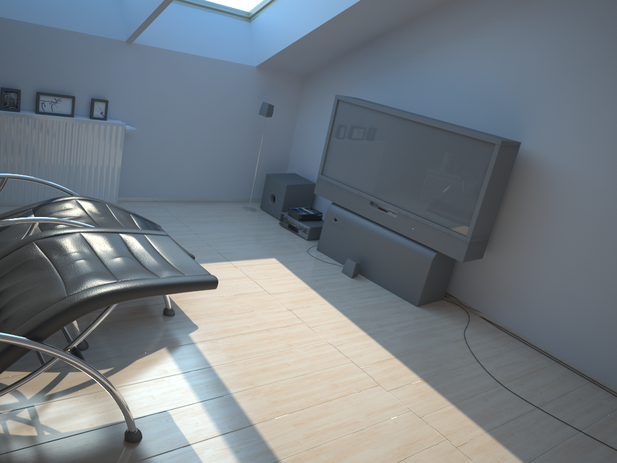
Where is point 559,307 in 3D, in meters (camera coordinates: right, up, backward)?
(1.84, -0.55, -3.92)

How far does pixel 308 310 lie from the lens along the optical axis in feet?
12.7

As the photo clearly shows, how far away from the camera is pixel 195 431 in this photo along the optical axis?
8.05ft

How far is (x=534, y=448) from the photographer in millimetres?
2872

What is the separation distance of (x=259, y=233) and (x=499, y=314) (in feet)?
7.62

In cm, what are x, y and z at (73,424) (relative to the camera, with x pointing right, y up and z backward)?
(-103, -84, -234)

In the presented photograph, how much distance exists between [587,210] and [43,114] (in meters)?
4.35

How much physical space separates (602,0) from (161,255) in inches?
132

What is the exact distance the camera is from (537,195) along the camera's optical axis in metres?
4.03

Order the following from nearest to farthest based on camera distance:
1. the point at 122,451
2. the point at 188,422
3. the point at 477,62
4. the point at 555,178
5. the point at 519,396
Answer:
the point at 122,451
the point at 188,422
the point at 519,396
the point at 555,178
the point at 477,62

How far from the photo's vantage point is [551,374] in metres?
3.73

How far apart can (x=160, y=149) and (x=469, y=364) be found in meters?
3.53

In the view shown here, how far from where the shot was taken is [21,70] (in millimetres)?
4347

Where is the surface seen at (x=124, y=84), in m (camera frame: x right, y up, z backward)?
(-1.68, 1.35, -4.88)

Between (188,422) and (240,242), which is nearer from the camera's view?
(188,422)

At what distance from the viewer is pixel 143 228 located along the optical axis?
3563 mm

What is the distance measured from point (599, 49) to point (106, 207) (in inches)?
137

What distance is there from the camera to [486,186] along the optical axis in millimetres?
3890

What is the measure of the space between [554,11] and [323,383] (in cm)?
310

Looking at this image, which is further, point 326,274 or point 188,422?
point 326,274

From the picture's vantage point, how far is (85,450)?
2.21 meters

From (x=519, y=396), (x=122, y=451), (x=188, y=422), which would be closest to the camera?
(x=122, y=451)

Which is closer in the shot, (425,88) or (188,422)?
(188,422)
